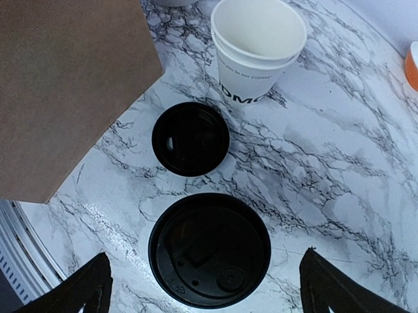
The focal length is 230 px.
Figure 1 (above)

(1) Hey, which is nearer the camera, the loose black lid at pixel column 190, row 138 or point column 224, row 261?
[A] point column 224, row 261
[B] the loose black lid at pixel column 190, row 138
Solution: [A]
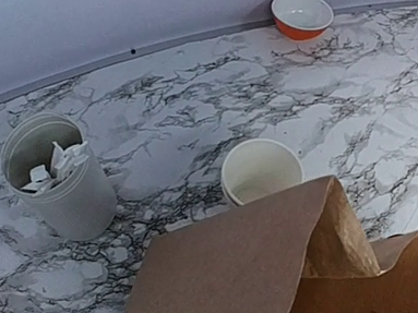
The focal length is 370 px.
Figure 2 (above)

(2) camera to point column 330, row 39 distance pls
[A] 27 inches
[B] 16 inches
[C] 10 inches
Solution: [A]
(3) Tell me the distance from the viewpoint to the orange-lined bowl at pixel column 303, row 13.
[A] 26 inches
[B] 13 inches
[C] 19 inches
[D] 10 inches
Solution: [A]
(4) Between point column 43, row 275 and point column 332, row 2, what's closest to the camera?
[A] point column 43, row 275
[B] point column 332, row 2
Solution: [A]
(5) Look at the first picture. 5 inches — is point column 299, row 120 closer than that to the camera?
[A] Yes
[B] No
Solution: [B]
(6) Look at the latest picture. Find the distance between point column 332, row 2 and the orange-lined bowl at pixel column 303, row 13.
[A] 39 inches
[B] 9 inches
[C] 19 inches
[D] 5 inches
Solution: [D]
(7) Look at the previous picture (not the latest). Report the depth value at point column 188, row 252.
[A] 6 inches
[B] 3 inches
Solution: [A]
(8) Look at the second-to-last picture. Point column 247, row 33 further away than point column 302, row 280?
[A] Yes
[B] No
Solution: [A]
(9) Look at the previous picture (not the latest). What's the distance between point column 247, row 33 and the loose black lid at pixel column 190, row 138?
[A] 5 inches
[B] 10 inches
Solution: [A]
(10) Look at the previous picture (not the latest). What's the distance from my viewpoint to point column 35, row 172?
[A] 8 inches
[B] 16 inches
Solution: [A]
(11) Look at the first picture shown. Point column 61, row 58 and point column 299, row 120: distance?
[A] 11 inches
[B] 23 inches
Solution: [A]
